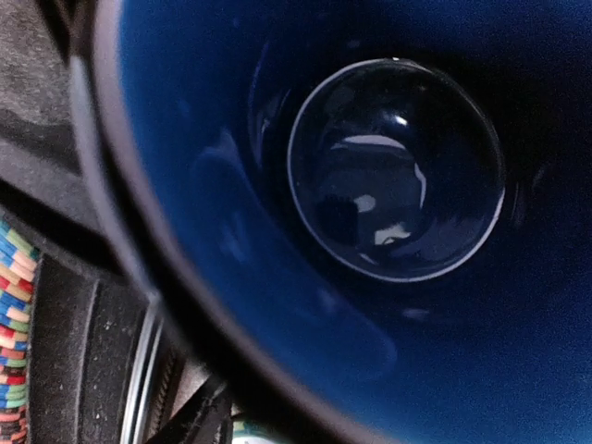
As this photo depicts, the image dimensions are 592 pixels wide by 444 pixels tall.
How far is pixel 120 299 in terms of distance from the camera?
0.299 feet

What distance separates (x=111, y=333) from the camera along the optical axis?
9.1 cm

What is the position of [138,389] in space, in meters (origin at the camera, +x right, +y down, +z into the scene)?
(-0.041, 0.043, 0.064)

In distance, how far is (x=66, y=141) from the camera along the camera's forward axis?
0.200 ft

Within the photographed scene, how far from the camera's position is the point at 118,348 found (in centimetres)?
9.0

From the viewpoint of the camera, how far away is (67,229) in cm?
6.4

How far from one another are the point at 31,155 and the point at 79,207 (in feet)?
0.079

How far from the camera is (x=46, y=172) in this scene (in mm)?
61

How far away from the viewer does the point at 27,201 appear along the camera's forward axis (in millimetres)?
64

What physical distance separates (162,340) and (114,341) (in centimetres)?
4.0

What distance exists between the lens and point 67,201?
62 mm

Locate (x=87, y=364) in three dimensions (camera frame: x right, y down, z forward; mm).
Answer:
(-80, 54, 90)

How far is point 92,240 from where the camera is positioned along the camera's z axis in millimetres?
64

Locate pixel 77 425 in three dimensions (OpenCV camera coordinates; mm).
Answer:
(-94, 87, 89)
